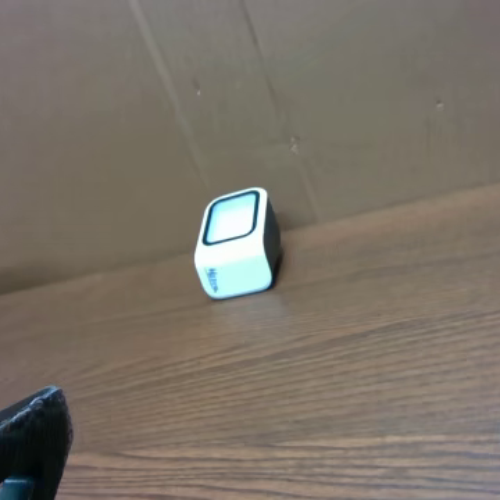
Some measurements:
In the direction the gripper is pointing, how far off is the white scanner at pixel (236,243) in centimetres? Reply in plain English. Roughly 40.5 cm ahead of the tips.
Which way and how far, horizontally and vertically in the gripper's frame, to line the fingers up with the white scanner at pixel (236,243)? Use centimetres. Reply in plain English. Aligning the claw with the white scanner at pixel (236,243) in gripper coordinates takes 5.8 cm to the left and 14.1 cm down.
